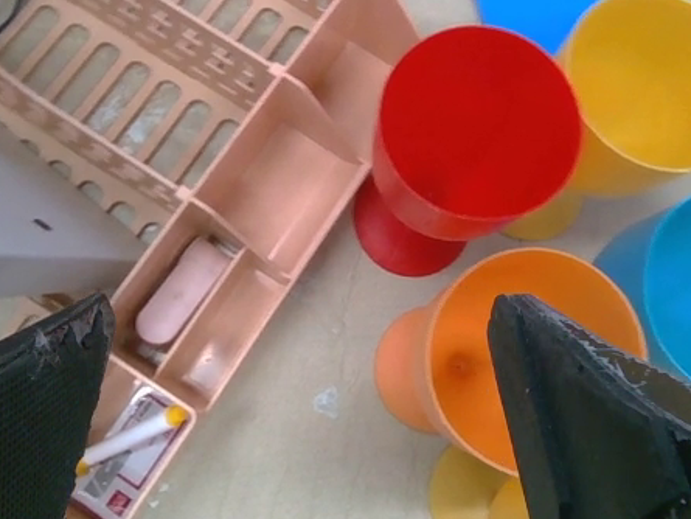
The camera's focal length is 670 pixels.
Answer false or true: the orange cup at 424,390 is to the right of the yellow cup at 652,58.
false

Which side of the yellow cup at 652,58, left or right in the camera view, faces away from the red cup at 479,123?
right

